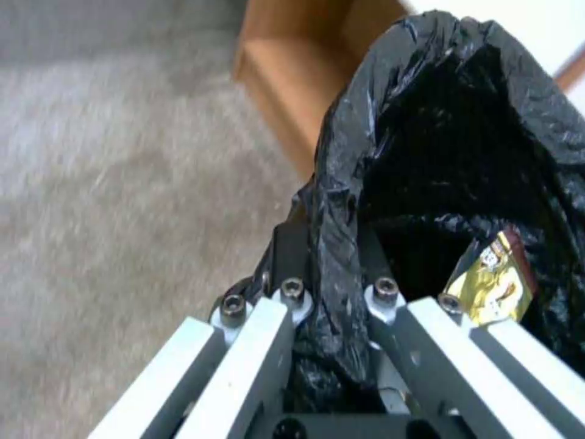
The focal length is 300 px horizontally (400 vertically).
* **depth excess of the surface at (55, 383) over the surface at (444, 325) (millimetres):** 200
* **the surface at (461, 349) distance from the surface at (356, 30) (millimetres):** 736
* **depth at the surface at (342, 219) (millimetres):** 106
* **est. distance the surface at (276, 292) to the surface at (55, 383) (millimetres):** 298
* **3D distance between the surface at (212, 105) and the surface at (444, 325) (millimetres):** 501
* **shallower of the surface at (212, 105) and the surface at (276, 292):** surface at (276, 292)
